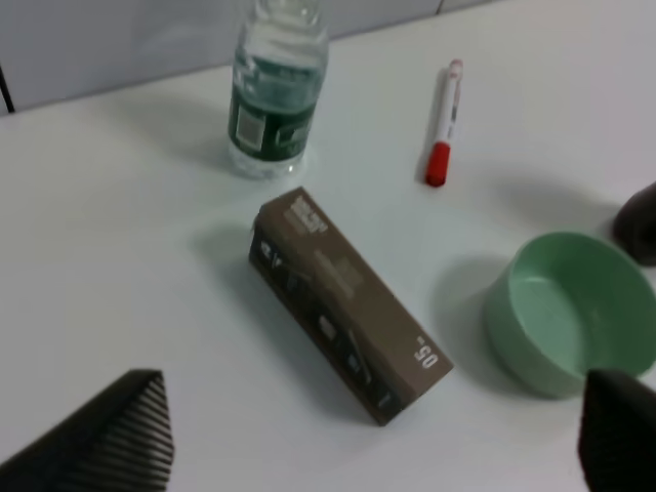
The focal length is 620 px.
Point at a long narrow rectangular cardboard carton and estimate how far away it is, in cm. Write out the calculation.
Location: (349, 302)
Endpoints: (260, 208), (418, 397)
Size in pixels = √((418 − 260)² + (397 − 208)²) = 246 px
Actual size ≈ 14.8 cm
Distance = focal length × actual size ÷ size in pixels = 620 × 14.8 ÷ 246 = 37.3 cm
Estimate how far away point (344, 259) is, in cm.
38.1
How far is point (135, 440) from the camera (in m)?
0.104
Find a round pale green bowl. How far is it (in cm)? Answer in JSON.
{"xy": [534, 349], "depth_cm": 39.2}
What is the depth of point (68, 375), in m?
0.348
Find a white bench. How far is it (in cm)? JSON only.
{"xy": [123, 257], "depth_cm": 39.7}
